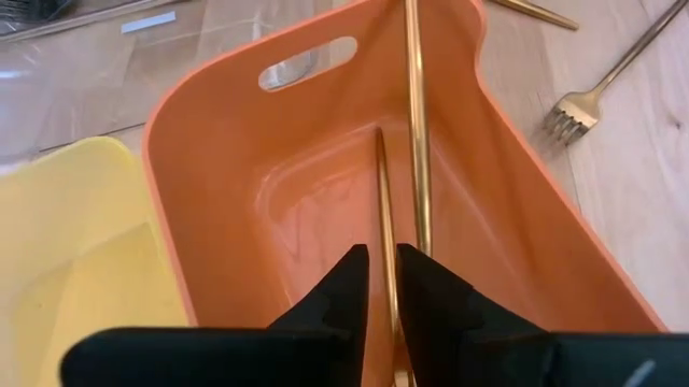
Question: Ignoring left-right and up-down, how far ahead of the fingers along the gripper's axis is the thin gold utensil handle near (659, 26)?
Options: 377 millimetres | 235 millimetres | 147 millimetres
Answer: 147 millimetres

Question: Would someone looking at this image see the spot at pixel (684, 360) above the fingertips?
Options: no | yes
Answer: no

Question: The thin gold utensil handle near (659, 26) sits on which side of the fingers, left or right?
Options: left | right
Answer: right

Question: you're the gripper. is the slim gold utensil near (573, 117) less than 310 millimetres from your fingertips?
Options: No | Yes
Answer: Yes

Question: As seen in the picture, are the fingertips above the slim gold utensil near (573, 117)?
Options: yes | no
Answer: no

